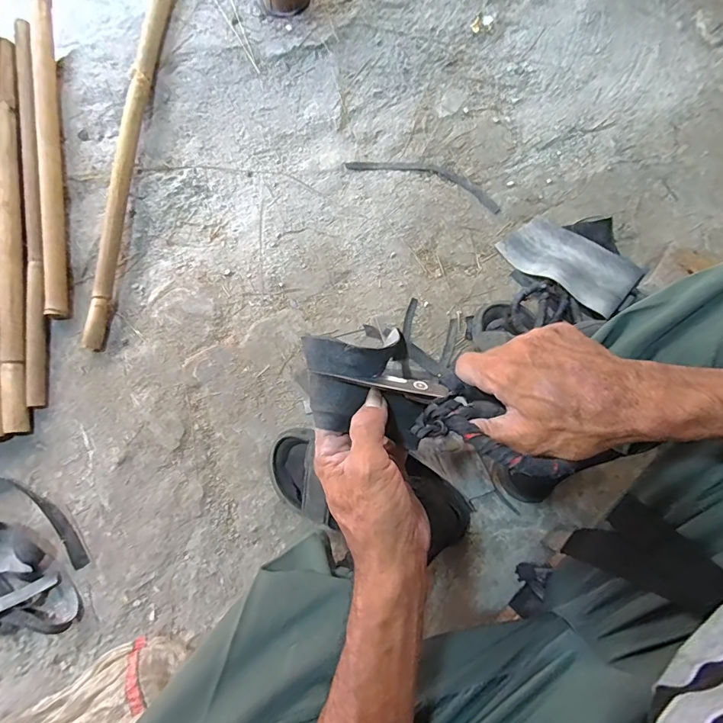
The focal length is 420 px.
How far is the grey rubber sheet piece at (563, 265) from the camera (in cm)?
66.4
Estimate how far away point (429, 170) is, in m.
0.72
